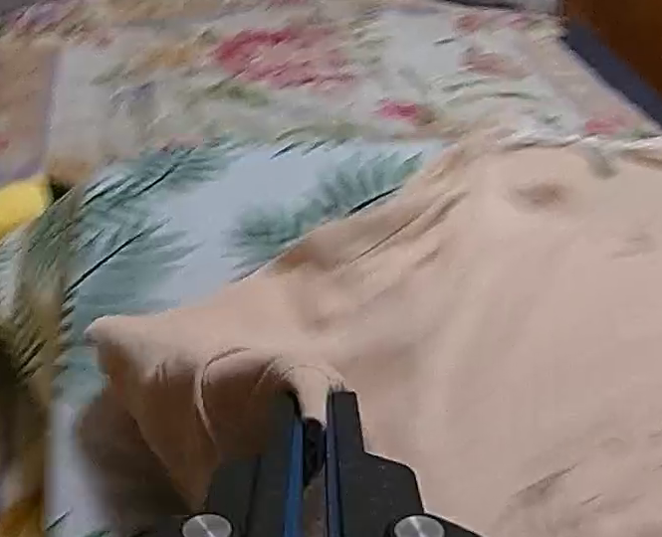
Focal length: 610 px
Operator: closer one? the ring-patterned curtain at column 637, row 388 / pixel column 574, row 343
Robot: Not in view.
Operator: If I'm looking through this camera, how far away is the bed at column 290, row 72 in cm? Roughly is fine. Digits only.
Robot: 107
